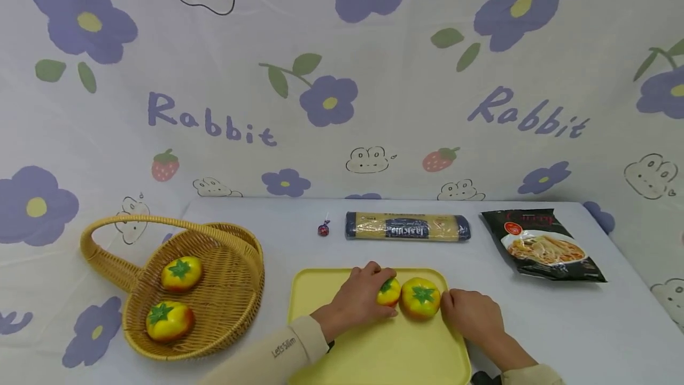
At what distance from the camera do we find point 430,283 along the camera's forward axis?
1.654 ft

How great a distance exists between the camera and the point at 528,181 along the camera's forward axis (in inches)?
26.81

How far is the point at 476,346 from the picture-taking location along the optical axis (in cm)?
44.4

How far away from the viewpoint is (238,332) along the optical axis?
473 millimetres

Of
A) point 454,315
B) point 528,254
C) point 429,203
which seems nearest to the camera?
point 454,315

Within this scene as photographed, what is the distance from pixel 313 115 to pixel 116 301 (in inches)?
20.80

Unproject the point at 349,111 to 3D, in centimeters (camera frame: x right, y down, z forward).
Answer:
(2.3, -16.4, 51.8)

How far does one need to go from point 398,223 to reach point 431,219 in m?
0.077

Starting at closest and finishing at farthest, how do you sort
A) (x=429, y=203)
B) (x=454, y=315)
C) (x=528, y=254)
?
(x=454, y=315), (x=528, y=254), (x=429, y=203)

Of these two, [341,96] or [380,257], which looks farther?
[380,257]

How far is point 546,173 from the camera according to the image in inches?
26.17

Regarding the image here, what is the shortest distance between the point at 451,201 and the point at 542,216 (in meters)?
0.194

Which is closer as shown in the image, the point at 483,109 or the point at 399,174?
the point at 483,109

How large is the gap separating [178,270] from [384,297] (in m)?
0.389

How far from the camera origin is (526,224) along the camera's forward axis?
60.7cm

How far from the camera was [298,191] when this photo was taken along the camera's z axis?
28.44 inches

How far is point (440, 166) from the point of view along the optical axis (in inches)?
24.79

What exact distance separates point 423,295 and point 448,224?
211 millimetres

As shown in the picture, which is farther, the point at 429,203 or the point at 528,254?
the point at 429,203

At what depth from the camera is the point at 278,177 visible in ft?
2.247

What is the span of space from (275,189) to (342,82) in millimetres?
361

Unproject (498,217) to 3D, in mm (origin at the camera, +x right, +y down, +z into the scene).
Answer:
(373, 65, 642)

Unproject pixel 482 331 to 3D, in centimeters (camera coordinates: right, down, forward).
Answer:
(23.1, 24.5, 44.1)
